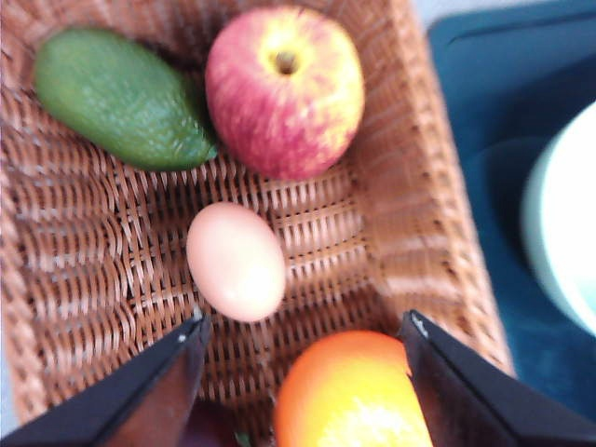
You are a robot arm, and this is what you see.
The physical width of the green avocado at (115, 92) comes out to 1.8 inches.
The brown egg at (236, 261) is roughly 1.6 inches across.
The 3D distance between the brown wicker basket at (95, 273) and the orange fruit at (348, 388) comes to 5.1 inches.
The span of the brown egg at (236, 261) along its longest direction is 2.3 inches.
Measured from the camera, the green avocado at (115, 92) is 7.0 inches away.
